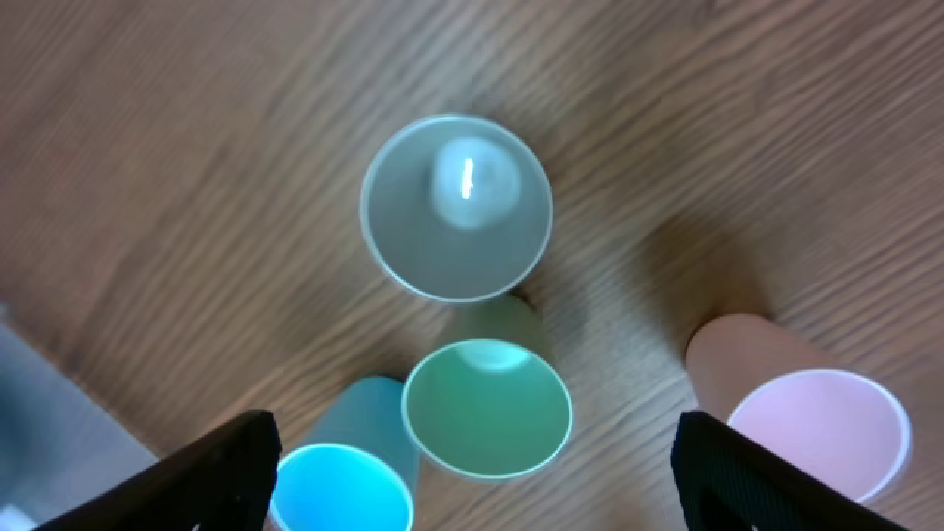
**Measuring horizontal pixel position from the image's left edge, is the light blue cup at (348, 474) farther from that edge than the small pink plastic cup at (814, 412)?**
No.

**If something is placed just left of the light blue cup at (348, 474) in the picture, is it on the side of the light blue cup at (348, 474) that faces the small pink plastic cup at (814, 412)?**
No.

